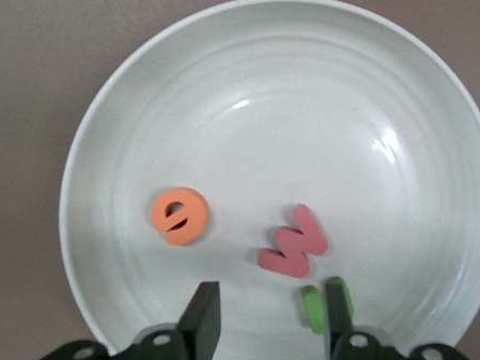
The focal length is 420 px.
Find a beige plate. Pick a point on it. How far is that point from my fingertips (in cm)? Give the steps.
Where the fingertips would meet: pixel (274, 308), depth ≈ 16.4 cm
Beige plate: pixel (278, 68), depth ≈ 19.8 cm
Ahead = object depth - fingertip depth = 19.8 - 16.4 = 3.4 cm
Right of the fingertips ≈ 0.0 cm
Down from the fingertips ≈ -10.2 cm
Straight-line distance = √(ahead² + right² + down²) = √(3.4² + 0.0² + (-10.2)²) = 10.8 cm
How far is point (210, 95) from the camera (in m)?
0.197
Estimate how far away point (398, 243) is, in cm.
21.3
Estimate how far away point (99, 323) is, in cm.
18.4
